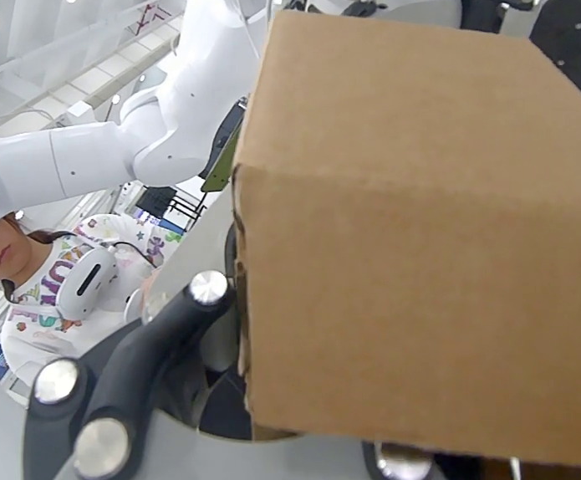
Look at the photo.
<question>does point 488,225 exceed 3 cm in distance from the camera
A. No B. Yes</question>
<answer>B</answer>
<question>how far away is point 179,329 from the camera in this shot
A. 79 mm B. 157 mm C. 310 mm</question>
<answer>A</answer>
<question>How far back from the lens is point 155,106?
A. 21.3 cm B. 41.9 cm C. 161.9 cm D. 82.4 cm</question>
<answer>B</answer>
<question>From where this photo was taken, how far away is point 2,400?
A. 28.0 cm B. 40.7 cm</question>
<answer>B</answer>
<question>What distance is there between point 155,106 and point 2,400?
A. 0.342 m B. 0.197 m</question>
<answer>A</answer>
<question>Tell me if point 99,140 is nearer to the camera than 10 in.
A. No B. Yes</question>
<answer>A</answer>
